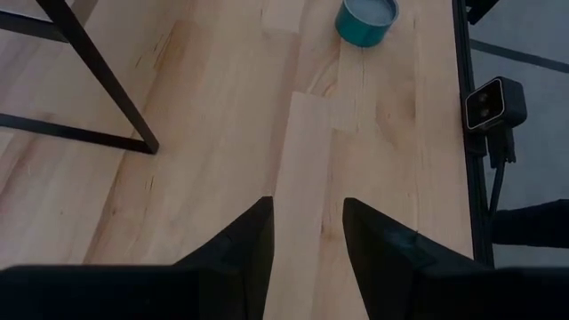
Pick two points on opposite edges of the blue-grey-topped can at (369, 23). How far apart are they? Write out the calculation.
Real size ~ 6.3 cm
Edge pixels: (335, 23), (392, 23)
Apparent size = 392 - 335 = 57 px
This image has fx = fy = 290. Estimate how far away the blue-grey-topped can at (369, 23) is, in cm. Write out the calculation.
Depth = focal length * real size / apparent size = 290 * 6.3 / 57 = 32.1 cm
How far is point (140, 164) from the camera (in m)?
0.25
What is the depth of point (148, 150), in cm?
25.6
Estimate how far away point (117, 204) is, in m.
0.24
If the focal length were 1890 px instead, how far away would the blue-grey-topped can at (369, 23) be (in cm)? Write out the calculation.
Depth = focal length * real size / apparent size = 1890 * 6.3 / 57 = 208.9 cm
